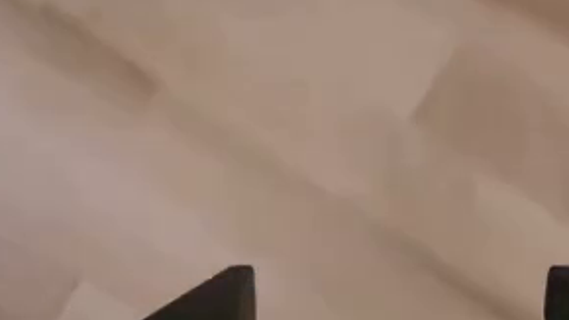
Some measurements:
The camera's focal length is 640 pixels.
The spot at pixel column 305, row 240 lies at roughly 11.2 inches from the camera.
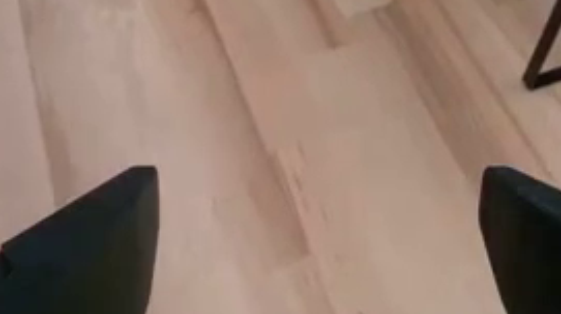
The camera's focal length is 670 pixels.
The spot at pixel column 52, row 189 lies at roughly 17.2 inches from the camera.
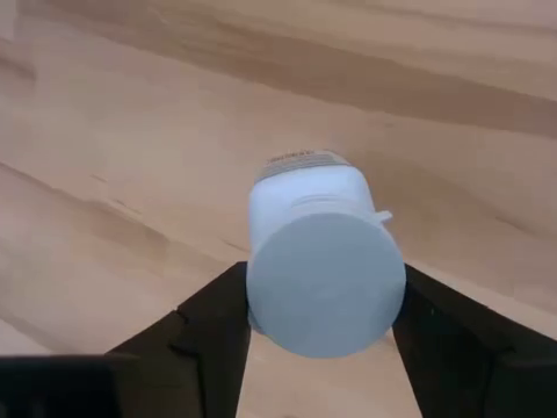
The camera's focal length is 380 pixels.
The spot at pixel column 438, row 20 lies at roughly 7.0 inches from the camera.
